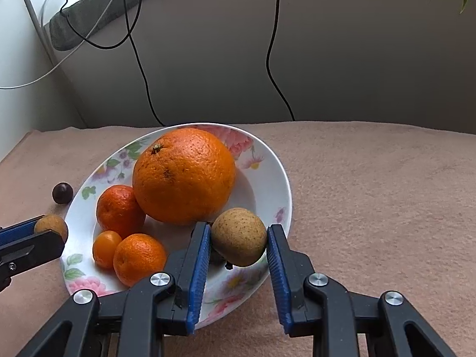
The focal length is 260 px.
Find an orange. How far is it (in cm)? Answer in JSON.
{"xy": [184, 176], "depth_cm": 14.9}
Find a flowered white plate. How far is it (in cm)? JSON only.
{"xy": [262, 190], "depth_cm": 17.2}
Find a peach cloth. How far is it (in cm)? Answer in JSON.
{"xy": [446, 219], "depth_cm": 14.0}
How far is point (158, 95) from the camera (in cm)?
43.1
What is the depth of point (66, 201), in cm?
23.3
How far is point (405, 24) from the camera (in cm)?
24.5
